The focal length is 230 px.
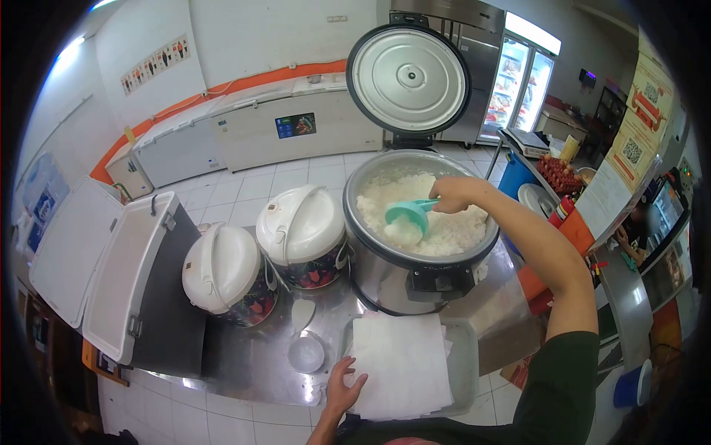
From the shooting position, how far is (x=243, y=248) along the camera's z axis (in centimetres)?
52.2

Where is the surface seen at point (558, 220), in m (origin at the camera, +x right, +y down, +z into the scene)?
(1.090, -0.076, 0.897)

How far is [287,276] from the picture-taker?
0.605 m

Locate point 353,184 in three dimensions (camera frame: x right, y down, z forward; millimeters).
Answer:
(-15, -113, 509)

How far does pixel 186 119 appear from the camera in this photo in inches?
78.41

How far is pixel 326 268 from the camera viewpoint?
605 millimetres

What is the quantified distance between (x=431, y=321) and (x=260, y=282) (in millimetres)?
491

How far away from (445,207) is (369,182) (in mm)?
258

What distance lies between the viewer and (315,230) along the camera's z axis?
23.78 inches

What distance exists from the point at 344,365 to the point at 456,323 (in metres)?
0.372

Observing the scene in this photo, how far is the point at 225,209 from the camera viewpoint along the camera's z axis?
6.832ft

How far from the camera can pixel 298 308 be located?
654 mm

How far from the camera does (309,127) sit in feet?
7.322

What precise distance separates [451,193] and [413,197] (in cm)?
28.4

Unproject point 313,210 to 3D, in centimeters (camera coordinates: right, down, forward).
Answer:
(-12.5, -6.4, 60.7)

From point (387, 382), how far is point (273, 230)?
19.64 inches

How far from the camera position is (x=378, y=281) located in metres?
0.595
